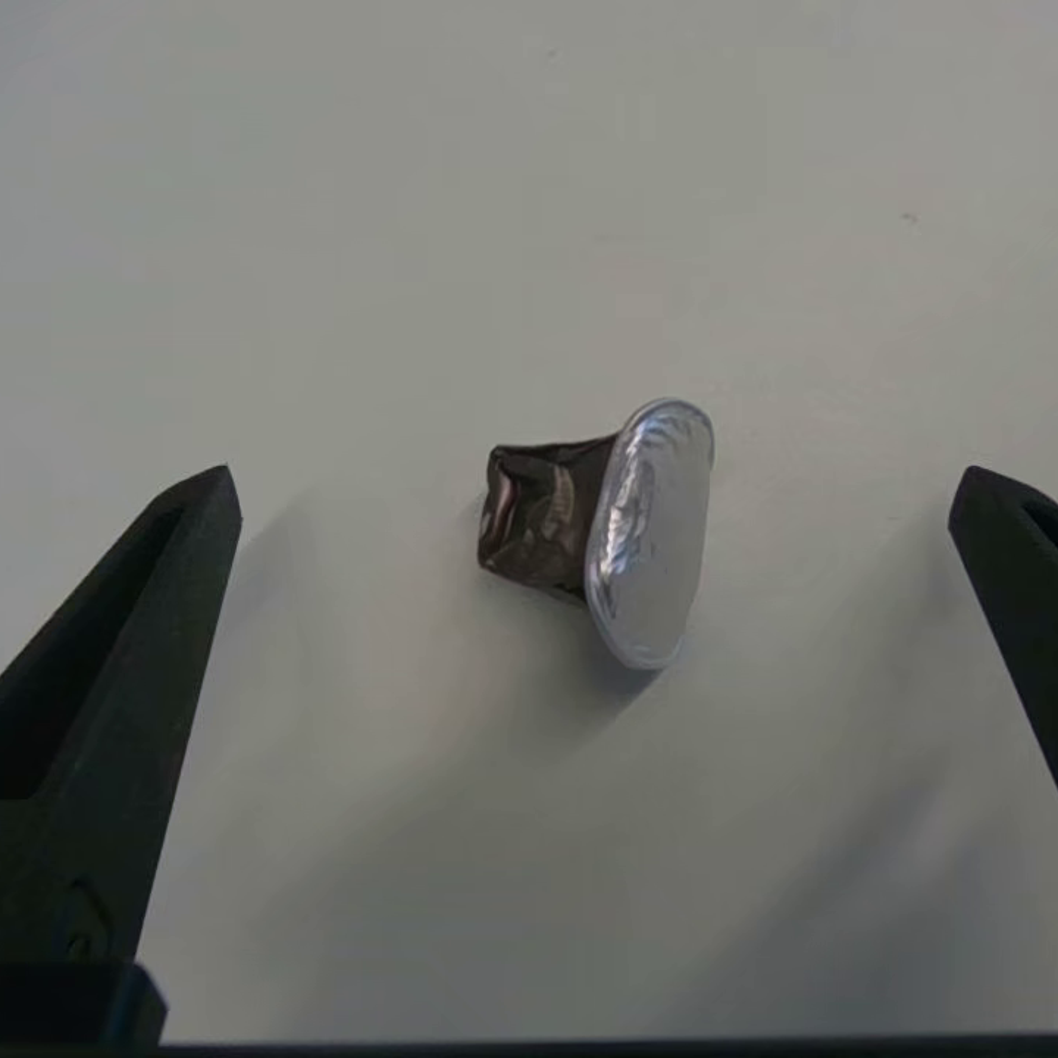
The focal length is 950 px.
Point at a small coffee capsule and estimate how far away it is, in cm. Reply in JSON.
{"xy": [597, 501], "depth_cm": 12.1}
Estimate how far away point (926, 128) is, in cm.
15.2
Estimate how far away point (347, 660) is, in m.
0.148
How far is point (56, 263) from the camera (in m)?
0.162
